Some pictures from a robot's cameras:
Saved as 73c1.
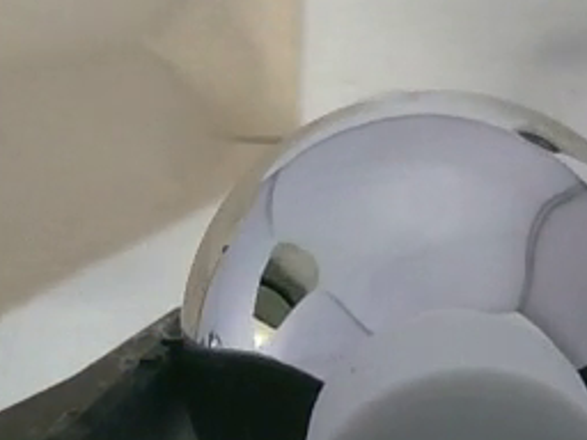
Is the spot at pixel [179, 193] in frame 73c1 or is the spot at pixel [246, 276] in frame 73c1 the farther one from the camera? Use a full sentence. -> Seen from the camera, of the spot at pixel [179, 193] in frame 73c1 and the spot at pixel [246, 276] in frame 73c1 the further one is the spot at pixel [179, 193] in frame 73c1.
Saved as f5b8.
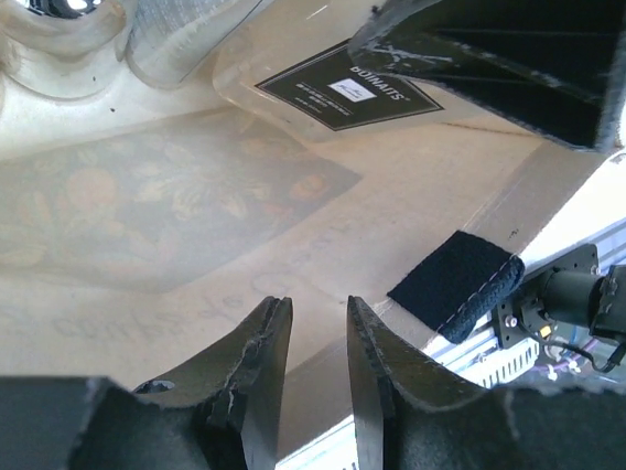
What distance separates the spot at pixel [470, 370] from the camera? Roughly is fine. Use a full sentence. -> The scene depth at the spot at pixel [470, 370] is 47 cm.
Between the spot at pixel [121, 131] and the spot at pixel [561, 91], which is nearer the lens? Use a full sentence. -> Out of the spot at pixel [561, 91] and the spot at pixel [121, 131], closest to the camera is the spot at pixel [561, 91].
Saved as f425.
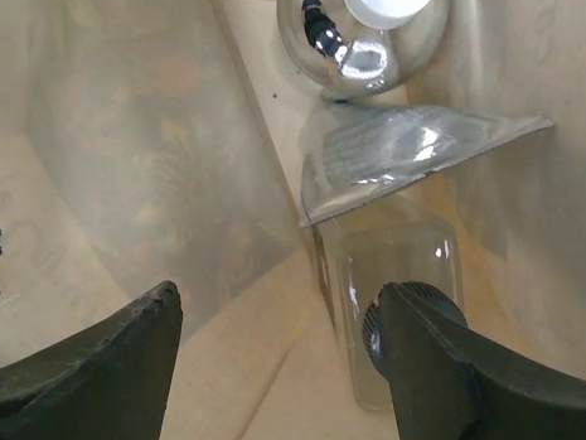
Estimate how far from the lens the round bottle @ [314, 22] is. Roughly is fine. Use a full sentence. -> The round bottle @ [314, 22] appears at a camera distance of 20 cm.
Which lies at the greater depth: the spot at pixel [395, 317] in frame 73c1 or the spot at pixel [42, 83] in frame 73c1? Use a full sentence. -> Of the pair the spot at pixel [395, 317] in frame 73c1 and the spot at pixel [42, 83] in frame 73c1, the one farther out is the spot at pixel [42, 83] in frame 73c1.
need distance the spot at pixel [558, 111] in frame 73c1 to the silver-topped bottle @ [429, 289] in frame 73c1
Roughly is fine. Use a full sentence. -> Measured point to point, the spot at pixel [558, 111] in frame 73c1 and the silver-topped bottle @ [429, 289] in frame 73c1 are 26 cm apart.
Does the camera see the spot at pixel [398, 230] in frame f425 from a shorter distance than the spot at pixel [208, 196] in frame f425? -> Yep.
